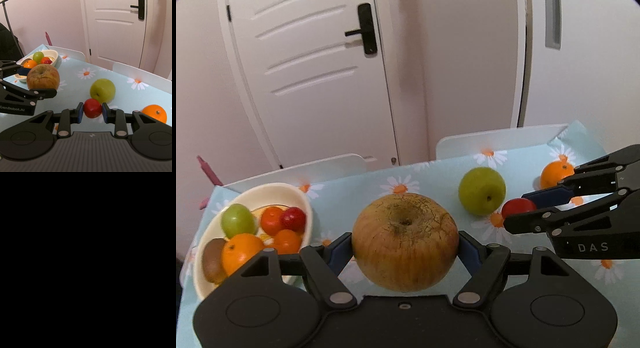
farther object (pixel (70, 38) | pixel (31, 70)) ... pixel (70, 38)
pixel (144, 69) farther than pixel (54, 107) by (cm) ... 84.5
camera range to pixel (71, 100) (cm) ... 23.8
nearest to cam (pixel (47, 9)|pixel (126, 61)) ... pixel (47, 9)
